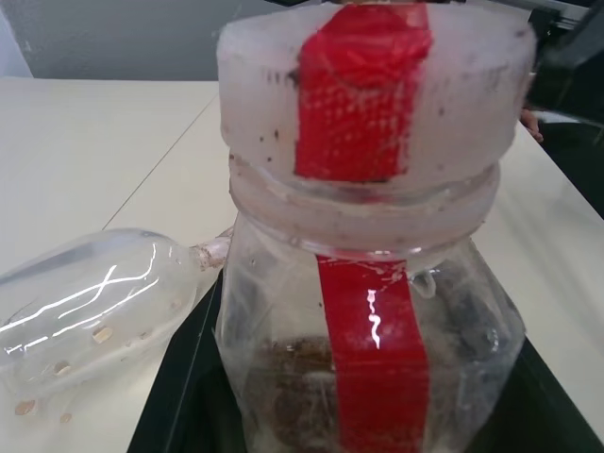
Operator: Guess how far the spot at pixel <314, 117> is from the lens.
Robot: 68 mm
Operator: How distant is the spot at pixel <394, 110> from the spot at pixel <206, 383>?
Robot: 56 mm
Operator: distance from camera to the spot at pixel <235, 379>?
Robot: 65 mm
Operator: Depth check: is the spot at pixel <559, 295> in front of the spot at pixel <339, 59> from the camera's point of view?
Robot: nope
